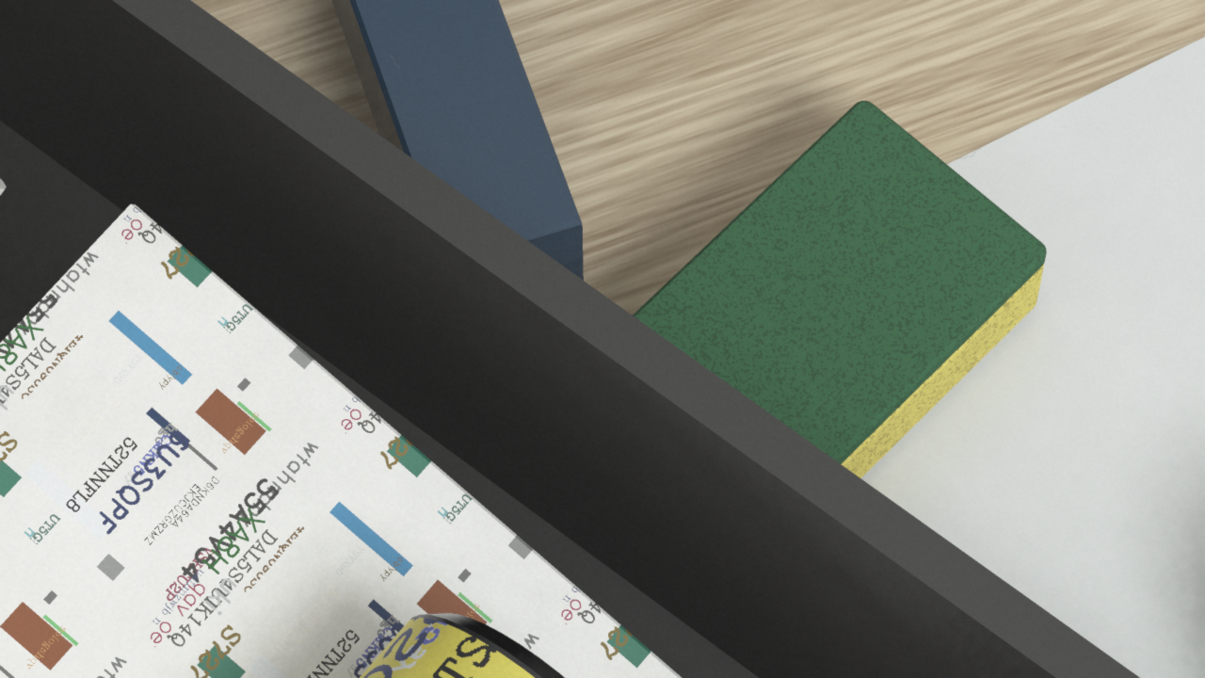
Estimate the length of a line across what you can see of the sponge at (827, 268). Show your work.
Real span ≈ 6.4 cm
Edges: (757, 197), (948, 391)
Apparent span = √((948 − 757)² + (391 − 197)²) = 272 px
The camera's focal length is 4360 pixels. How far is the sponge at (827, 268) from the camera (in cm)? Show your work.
Distance from the camera = focal length × real span / apparent span = 4360 × 6.4 / 272 = 102.6 cm
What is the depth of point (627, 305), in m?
1.05
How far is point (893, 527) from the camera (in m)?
0.89
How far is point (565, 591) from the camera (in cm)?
93.1
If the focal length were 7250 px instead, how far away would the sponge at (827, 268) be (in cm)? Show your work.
Distance from the camera = focal length × real span / apparent span = 7250 × 6.4 / 272 = 170.6 cm
